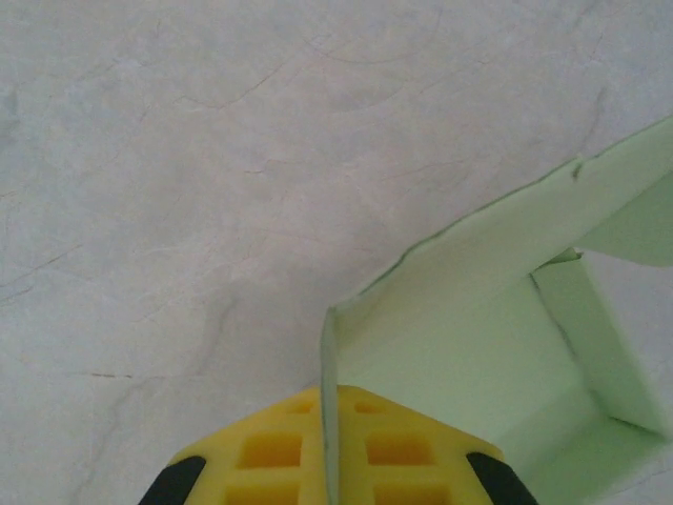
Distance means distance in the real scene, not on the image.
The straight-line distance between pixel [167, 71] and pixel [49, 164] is 7.4 centimetres.
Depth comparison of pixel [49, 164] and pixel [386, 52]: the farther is pixel [386, 52].
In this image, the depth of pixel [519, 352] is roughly 23.2 centimetres.
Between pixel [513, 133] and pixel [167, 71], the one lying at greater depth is pixel [513, 133].
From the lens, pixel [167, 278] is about 20.1 centimetres away.
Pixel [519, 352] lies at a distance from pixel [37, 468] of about 24.5 centimetres.
